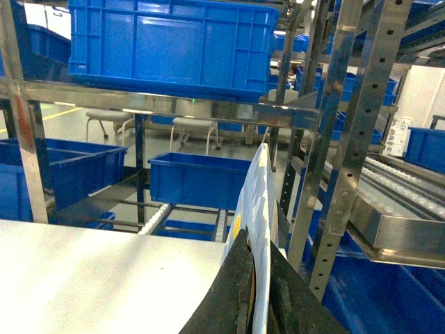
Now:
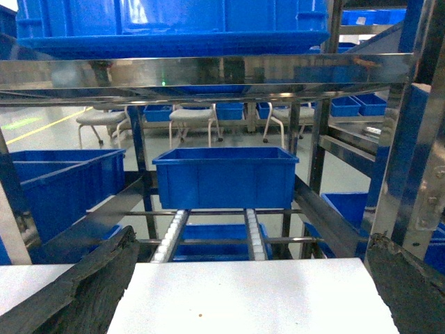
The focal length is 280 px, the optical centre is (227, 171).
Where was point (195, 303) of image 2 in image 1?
[160, 261]
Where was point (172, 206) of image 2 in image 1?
[160, 199]
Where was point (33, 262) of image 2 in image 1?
[49, 222]
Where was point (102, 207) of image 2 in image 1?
[101, 193]
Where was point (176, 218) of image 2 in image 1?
[161, 209]
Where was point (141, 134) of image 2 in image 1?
[143, 136]
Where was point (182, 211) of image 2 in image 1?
[167, 205]
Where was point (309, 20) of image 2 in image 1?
[254, 83]
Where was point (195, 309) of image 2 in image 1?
[159, 265]
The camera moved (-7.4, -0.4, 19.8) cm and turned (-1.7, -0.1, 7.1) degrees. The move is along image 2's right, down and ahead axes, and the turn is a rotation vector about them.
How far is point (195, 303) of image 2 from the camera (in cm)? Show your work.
Same point in image 1: (160, 261)
Lens distortion: small
With the camera's turn undone = (160, 261) rotated by (1.7, 0.1, -7.1) degrees = (172, 259)
Parallax in y = 259 - 303 = -44 px
Pixels from centre = 259 - 171 = 88 px
Depth = (focal length * move down - pixels from centre * move ahead) / parallax = (280 * (-0.4) - 88 * 19.8) / (-44) = (-112 - 1742.4) / (-44) = -1854.4 / (-44) = 42.1 cm
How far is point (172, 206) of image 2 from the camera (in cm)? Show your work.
Same point in image 1: (160, 199)
Lens distortion: small
With the camera's turn undone = (160, 199) rotated by (1.7, 0.1, -7.1) degrees = (164, 199)
Parallax in x = 164 - 172 = -8 px, too small to triangulate
Estimated depth: about 94.3 cm
